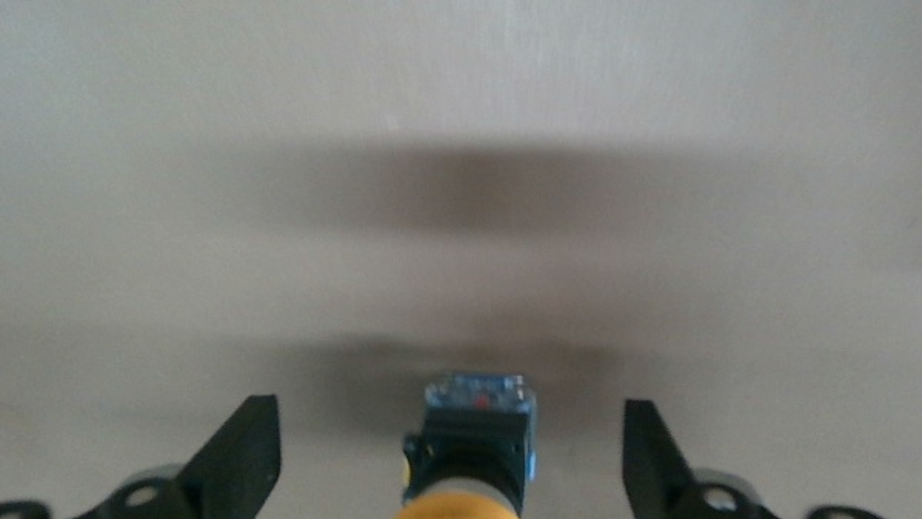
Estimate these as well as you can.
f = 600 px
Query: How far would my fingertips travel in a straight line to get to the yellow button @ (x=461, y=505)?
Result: about 1.1 in
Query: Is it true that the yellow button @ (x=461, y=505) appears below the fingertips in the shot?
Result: yes
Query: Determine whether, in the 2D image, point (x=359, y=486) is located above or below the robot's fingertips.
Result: below
